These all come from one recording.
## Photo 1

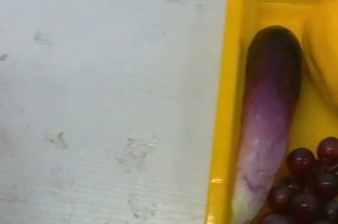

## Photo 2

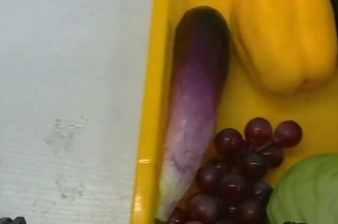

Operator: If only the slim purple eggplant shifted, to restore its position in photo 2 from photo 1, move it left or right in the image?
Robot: left
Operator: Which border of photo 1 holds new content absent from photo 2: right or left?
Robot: left
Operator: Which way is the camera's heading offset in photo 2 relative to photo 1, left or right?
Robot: right
